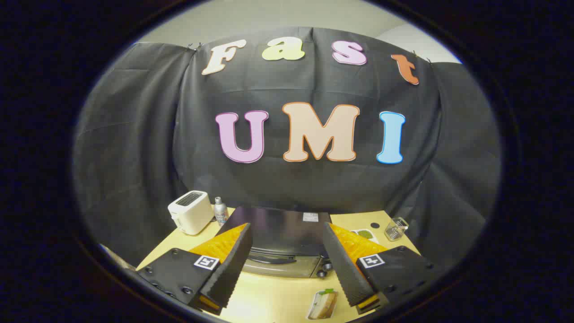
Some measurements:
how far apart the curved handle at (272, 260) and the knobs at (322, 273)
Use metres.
~0.150 meters
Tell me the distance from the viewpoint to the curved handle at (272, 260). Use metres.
Around 0.287 meters.
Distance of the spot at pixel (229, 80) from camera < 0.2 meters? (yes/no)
no
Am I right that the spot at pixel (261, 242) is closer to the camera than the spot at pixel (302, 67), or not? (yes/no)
yes
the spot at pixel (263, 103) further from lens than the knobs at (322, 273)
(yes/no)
yes
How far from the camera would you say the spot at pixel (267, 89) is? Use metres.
It's roughly 0.597 meters from the lens.
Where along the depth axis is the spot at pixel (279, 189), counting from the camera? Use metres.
I'd estimate 0.742 meters.
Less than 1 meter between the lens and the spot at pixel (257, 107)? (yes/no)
yes
